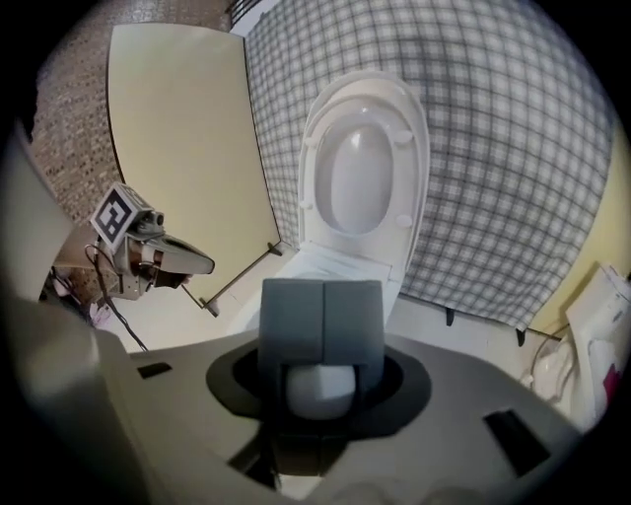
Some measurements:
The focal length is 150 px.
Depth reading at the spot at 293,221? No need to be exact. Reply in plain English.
Roughly 109 centimetres.
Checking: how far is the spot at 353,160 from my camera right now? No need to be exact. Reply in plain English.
Depth: 39 centimetres.
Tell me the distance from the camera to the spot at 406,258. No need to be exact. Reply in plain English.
36 centimetres, roughly.
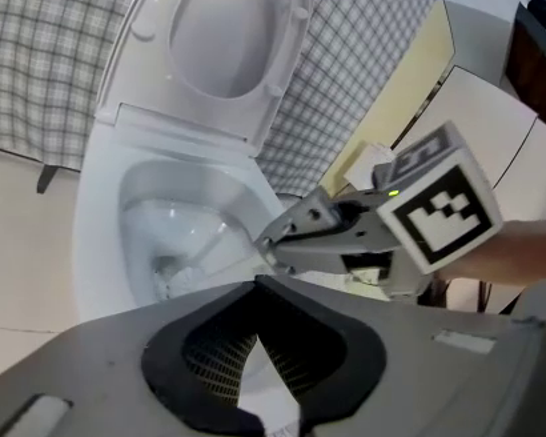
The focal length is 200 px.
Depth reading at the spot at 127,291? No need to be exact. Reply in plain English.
Roughly 16 centimetres.
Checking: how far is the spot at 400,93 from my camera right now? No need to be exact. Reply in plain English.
Depth: 111 centimetres.
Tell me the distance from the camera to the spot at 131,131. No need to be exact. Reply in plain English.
28 centimetres, roughly.
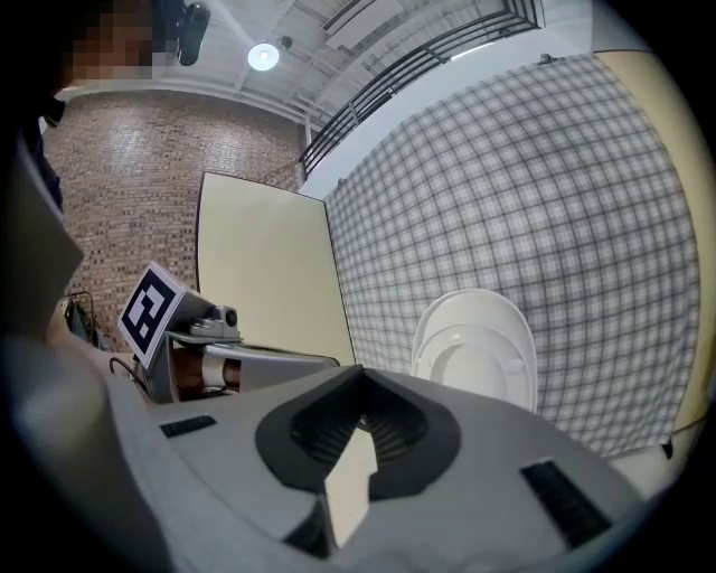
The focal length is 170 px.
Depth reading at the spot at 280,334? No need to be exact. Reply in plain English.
Roughly 90 centimetres.
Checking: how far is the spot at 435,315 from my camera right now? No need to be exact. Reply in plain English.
Depth: 49 centimetres.
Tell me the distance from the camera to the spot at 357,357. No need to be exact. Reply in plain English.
122 centimetres, roughly.
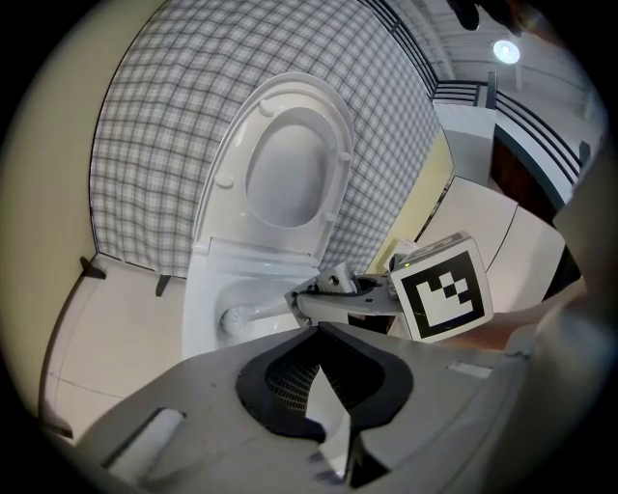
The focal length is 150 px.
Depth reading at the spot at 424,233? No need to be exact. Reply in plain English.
Roughly 158 centimetres.
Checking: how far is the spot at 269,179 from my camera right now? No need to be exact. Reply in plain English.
Depth: 37 centimetres.
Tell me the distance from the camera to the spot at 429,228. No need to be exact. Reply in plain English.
155 centimetres, roughly.
